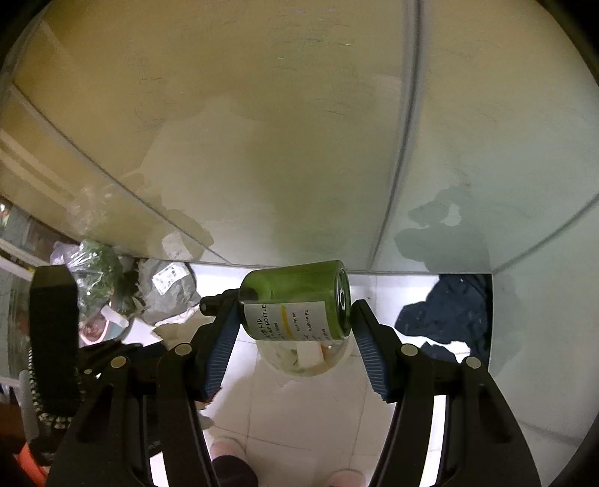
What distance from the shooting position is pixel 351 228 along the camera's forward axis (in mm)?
300

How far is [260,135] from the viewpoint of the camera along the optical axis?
157 millimetres

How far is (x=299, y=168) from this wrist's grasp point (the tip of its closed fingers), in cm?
12.3

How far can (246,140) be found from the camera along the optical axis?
0.163 m

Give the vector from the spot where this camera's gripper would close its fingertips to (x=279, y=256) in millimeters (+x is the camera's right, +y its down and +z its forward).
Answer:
(-28, -19, 343)

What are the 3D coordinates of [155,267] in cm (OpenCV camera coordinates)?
(-43.7, 6.3, 63.6)

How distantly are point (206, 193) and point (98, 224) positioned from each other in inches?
14.86

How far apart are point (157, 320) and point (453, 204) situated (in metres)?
0.775

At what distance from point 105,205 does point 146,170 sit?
18.3 cm

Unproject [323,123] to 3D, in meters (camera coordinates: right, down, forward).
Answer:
(0.021, -0.085, 0.141)

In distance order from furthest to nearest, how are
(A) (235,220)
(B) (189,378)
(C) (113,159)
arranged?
(A) (235,220)
(C) (113,159)
(B) (189,378)

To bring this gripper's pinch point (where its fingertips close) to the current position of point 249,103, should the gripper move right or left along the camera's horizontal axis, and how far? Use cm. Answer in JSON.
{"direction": "left", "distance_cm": 2.9}

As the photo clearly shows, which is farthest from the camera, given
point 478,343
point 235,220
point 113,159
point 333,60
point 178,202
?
point 478,343

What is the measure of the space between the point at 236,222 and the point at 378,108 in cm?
24.8

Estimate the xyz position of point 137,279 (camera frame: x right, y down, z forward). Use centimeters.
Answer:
(-52.5, 10.8, 64.4)

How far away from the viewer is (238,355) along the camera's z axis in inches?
21.75

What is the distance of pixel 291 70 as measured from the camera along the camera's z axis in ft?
0.334

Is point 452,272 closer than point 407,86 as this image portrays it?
No

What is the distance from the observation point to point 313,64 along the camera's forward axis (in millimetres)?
96

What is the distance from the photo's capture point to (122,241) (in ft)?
1.626

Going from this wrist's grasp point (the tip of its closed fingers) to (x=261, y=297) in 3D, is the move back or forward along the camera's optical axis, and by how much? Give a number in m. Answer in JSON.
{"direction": "back", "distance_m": 0.021}

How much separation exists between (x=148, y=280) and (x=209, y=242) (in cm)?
36.9

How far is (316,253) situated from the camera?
0.431 metres

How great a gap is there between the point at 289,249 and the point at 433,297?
0.378 m

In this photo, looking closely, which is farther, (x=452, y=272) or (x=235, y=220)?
(x=452, y=272)

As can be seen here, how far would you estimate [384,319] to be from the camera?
0.512 meters

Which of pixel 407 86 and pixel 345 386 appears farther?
pixel 345 386
